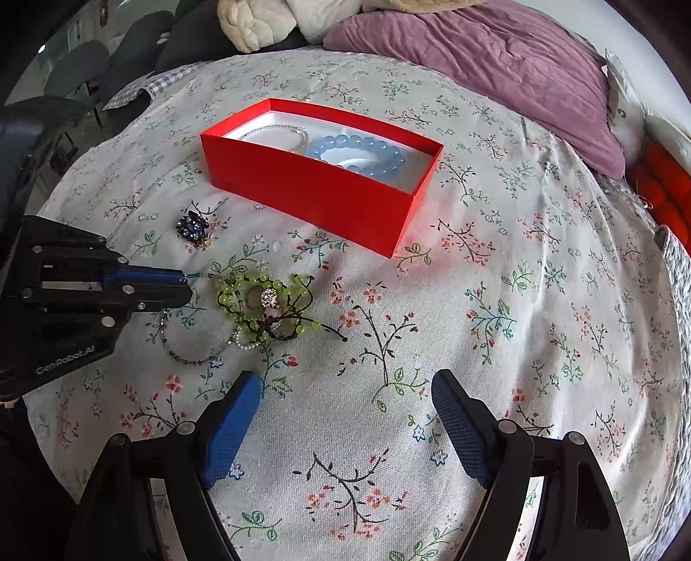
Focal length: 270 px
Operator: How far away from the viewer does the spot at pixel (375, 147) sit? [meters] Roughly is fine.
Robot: 0.19 m
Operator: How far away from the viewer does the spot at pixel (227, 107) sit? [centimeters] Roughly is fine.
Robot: 28 cm
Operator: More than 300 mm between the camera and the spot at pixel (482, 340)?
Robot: no
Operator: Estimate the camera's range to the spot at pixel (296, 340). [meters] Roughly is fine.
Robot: 0.15 m
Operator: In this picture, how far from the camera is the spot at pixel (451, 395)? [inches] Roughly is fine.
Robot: 4 in
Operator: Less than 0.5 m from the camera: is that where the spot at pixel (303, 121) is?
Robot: yes
